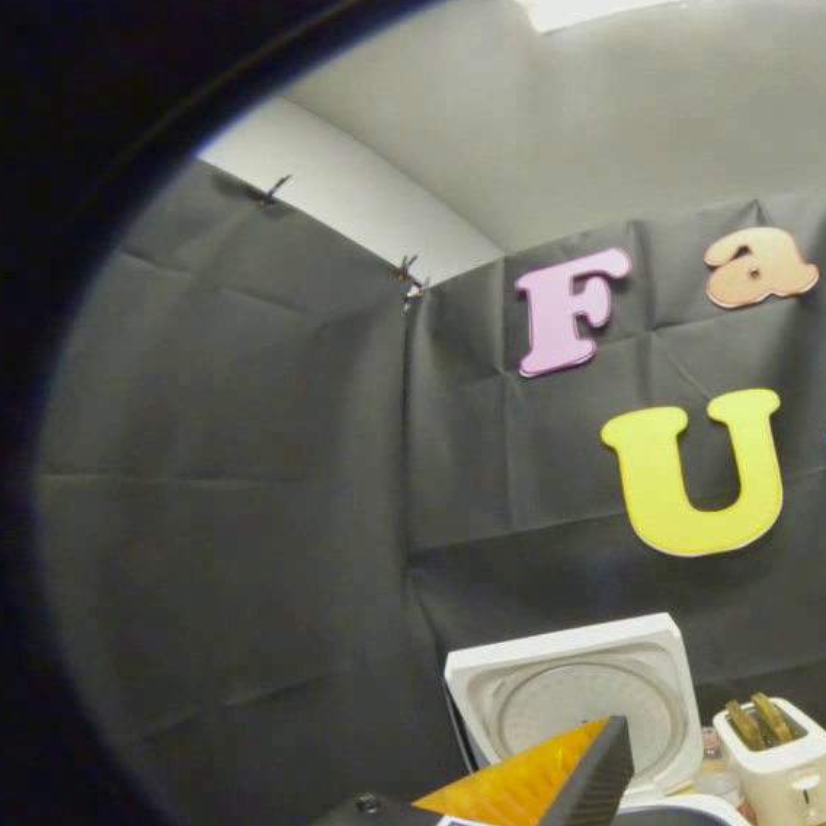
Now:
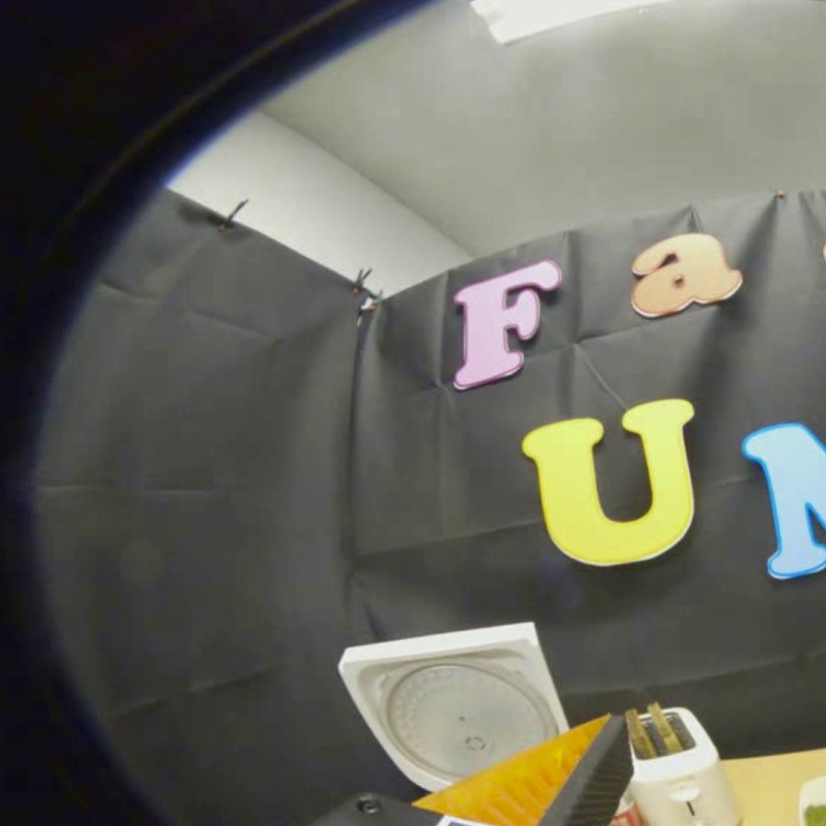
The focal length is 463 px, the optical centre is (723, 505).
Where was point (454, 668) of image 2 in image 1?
[581, 664]
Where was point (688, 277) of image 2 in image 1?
[763, 269]
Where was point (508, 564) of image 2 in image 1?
[576, 558]
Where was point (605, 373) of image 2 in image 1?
[685, 362]
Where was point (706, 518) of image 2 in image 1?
[791, 507]
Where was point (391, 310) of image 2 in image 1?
[442, 297]
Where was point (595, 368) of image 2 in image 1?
[673, 357]
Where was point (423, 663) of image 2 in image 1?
[552, 663]
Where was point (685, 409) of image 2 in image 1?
[771, 399]
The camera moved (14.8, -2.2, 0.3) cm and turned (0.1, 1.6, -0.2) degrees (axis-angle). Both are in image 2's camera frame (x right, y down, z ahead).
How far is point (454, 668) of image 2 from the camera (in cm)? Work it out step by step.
Same point in image 1: (581, 664)
Lens distortion: too large to triangulate
Estimated depth ≈ 44.2 cm
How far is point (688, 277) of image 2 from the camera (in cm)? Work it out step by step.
Same point in image 1: (763, 269)
Lens distortion: too large to triangulate
Estimated depth ≈ 95.7 cm
